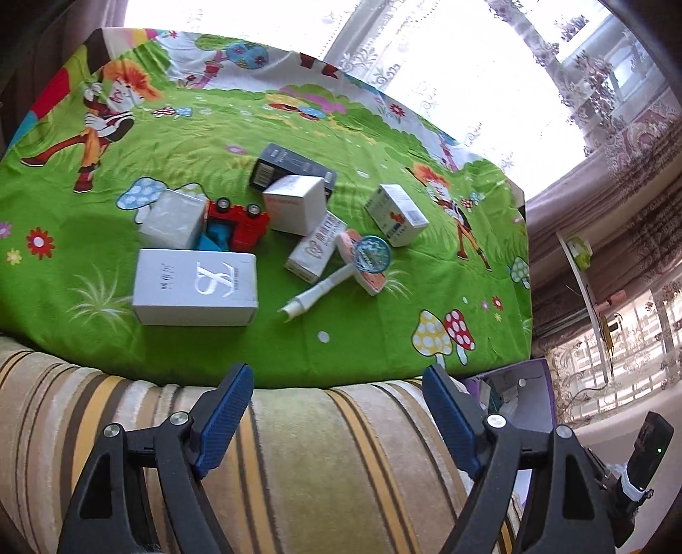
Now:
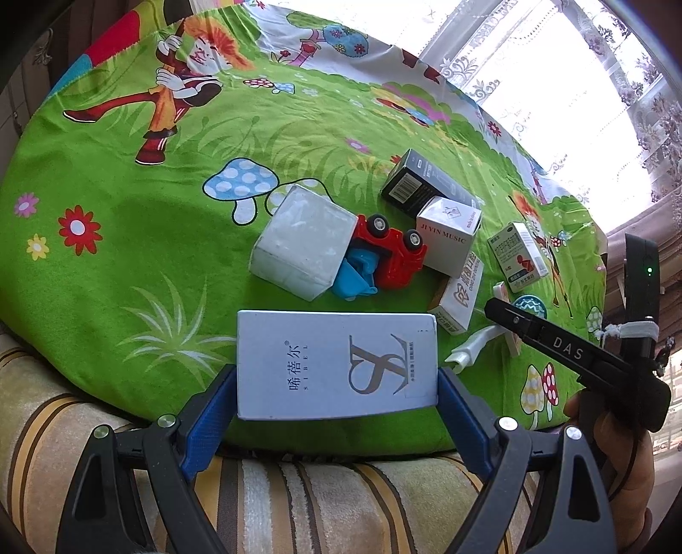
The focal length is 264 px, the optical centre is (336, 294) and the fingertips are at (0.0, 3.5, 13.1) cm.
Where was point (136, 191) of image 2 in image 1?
[74, 212]
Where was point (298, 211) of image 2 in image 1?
[165, 205]
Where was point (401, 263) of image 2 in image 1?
[246, 229]
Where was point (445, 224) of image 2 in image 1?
[283, 193]
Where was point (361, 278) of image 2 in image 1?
[216, 245]
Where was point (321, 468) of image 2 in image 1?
[196, 387]
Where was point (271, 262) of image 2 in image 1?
[148, 241]
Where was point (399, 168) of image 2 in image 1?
[256, 160]
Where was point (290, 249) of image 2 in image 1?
[158, 229]
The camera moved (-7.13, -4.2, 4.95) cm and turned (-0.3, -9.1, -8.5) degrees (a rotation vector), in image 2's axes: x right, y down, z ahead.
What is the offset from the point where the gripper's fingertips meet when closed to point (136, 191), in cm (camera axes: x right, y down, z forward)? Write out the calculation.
In image 1: (74, 212)
Lens distortion: too large to triangulate
Estimated depth ≈ 12.8 cm
Right of the camera ≈ -13.4 cm
Down from the camera ≈ -6.9 cm
From the fingertips = (right, down, depth) − fingertips = (-13.4, -6.9, 12.8) − (0.0, 3.5, 13.1) = (-13.4, -10.4, -0.3) cm
Is that point where the fingertips would close? no
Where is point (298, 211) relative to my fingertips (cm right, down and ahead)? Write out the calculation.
In image 1: (165, 205)
Lens distortion: too large to triangulate
Estimated depth ≈ 12.6 cm
Right of the camera ≈ -1.9 cm
Down from the camera ≈ -4.2 cm
From the fingertips = (right, down, depth) − fingertips = (-1.9, -4.2, 12.6) − (0.0, 3.5, 13.1) = (-1.9, -7.7, -0.5) cm
Is that point where the fingertips would close? no
